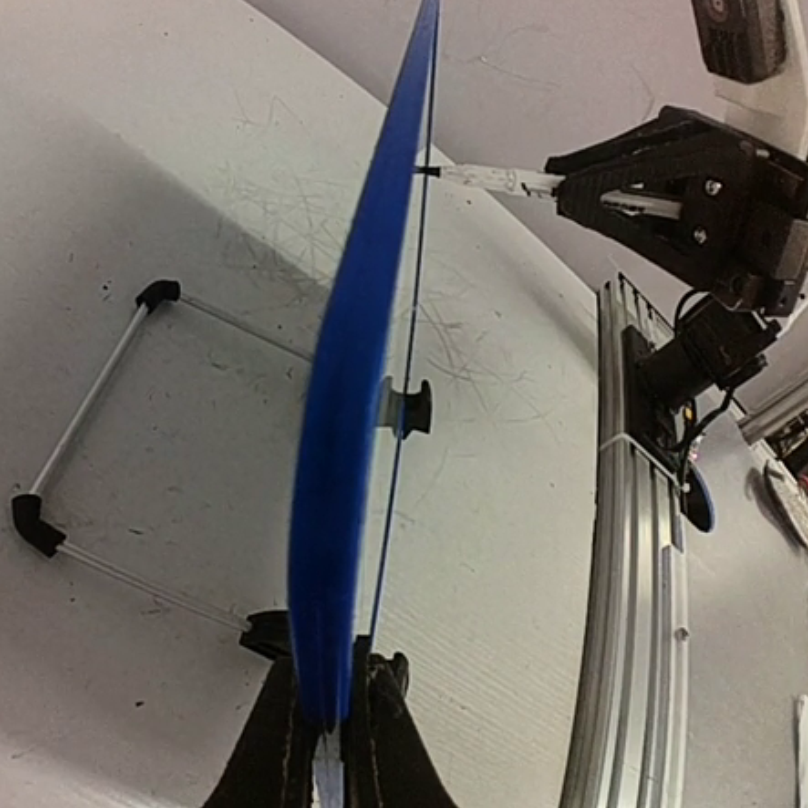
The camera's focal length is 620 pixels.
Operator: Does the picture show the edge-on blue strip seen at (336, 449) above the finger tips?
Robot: Yes.
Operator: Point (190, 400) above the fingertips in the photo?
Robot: Yes.
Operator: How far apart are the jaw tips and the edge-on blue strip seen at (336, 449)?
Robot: Estimated at 6.2 cm.
